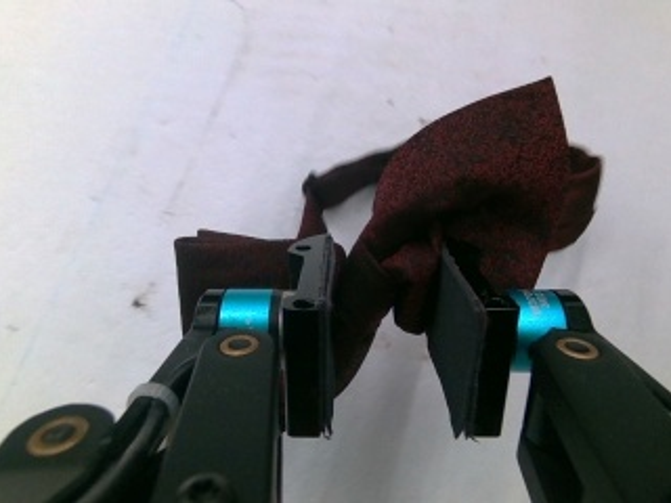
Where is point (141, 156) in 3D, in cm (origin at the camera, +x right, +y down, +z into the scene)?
(-9.3, -4.6, 21.7)

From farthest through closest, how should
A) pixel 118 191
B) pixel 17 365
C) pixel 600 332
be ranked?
pixel 118 191
pixel 17 365
pixel 600 332

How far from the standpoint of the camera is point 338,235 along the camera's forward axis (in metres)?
0.191

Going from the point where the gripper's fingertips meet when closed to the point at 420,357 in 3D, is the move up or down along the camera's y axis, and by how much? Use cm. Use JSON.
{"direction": "down", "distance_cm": 3.2}

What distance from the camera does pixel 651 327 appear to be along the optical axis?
0.535ft

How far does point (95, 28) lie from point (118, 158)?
89 mm

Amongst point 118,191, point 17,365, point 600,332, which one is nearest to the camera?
point 600,332

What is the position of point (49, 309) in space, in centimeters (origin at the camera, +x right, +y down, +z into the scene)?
(-12.4, 2.5, 19.6)

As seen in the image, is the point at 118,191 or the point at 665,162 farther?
the point at 118,191

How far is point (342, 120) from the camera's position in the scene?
20.9 centimetres

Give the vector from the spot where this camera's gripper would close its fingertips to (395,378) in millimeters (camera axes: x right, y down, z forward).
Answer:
(13, 40, 56)

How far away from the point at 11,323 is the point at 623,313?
0.816 ft

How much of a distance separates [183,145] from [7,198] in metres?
0.090

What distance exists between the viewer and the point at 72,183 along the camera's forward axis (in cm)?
21.7

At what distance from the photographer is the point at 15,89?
242mm

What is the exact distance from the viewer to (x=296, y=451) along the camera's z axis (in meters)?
0.165

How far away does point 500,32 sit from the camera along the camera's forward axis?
0.705 feet

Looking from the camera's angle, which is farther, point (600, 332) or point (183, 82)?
point (183, 82)

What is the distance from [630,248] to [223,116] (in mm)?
185

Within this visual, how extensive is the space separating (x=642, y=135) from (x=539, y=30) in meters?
0.068

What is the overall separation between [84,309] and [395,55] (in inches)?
7.17

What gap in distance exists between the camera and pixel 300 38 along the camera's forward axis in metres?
0.229

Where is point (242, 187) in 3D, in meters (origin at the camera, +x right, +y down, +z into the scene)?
(-0.042, -0.029, 0.204)

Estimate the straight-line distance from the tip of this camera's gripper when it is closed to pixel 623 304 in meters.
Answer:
0.111

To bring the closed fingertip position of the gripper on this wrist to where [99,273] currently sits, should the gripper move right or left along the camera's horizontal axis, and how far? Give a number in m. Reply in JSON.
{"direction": "left", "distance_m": 0.113}

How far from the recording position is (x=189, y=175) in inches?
8.28

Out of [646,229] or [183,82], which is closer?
[646,229]
